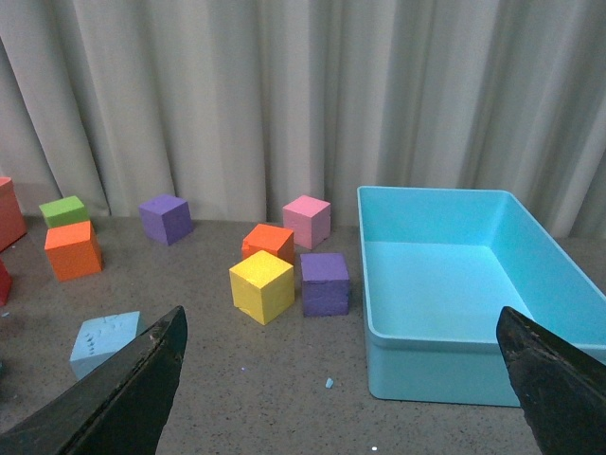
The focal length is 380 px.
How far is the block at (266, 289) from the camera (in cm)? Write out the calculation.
Physical size ~ 8.3 cm
Endpoints: (245, 260), (282, 311)
Size in the image = sqrt((282 - 245)**2 + (311 - 260)**2) = 63 px
Depth = focal length * physical size / size in the image = 380 * 8.3 / 63 = 50.1 cm
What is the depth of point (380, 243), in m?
0.648
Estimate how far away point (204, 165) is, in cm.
68.1
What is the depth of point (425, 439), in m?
0.351
